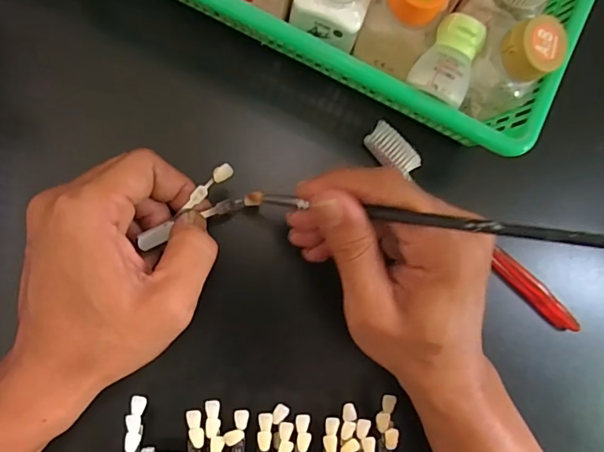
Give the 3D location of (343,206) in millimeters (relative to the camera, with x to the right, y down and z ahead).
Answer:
(19, -8, 224)

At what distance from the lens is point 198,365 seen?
31.6 centimetres

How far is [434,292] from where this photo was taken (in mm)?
227

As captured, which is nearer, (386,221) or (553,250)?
(386,221)

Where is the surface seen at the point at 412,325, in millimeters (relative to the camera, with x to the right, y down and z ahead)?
(53, 49, 231)

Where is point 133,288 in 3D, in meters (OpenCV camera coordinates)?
(-0.080, 0.031, 0.226)

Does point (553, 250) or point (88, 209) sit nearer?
point (88, 209)

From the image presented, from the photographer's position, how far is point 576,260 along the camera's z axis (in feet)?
1.92

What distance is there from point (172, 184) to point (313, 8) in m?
0.12

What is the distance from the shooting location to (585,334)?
587 millimetres

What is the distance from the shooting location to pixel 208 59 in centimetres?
34.6

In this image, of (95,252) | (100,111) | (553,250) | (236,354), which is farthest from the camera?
(553,250)

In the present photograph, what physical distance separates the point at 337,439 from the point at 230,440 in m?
0.06

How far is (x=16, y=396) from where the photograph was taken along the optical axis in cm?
22.1

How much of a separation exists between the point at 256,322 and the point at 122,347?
0.376ft

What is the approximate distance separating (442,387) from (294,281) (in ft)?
0.41

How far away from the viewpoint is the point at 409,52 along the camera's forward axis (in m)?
0.30

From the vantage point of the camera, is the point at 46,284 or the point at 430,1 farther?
the point at 430,1

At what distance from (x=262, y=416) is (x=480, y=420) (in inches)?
4.78

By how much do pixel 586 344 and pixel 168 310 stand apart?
562 mm

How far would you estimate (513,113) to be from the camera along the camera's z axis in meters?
0.30

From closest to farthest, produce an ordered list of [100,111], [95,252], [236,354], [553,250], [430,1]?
[95,252] < [430,1] < [236,354] < [100,111] < [553,250]

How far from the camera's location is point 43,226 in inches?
8.77
